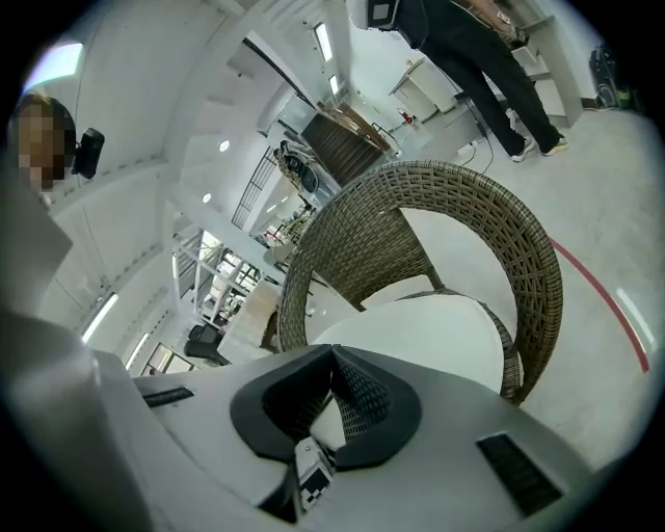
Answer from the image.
### Distance of the spot at (337,147) from the lens?
About 3.25 meters

### what is distance between the spot at (216,230) and the spot at (234,136)
About 5.25 meters

### How far into the scene is the spot at (216,230), counting from the camera?
About 1.70 meters

### Which of these is closer to the viewer: the spot at (460,177) or the spot at (329,143)?
The spot at (460,177)

### From the camera's point of view, is the spot at (234,136) or the spot at (206,258) farther away?
The spot at (234,136)

